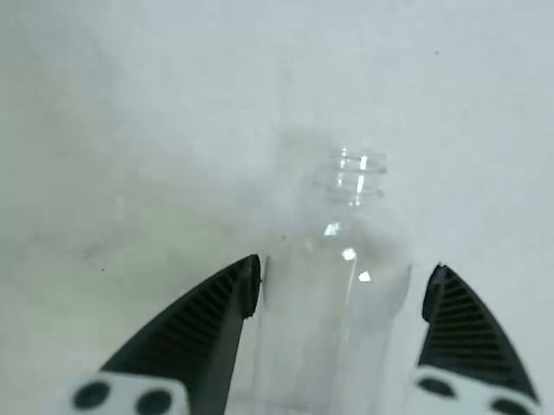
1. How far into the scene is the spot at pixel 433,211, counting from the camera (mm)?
That's 135 millimeters.
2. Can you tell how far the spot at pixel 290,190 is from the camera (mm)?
Close to 134 millimeters.
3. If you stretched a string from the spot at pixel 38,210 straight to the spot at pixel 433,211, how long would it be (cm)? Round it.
Approximately 14 centimeters.
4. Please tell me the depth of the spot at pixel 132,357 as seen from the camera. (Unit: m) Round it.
Somewhere near 0.09 meters.
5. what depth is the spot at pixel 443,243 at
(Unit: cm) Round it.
Close to 14 centimeters.
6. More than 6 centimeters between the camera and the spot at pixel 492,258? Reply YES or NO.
YES
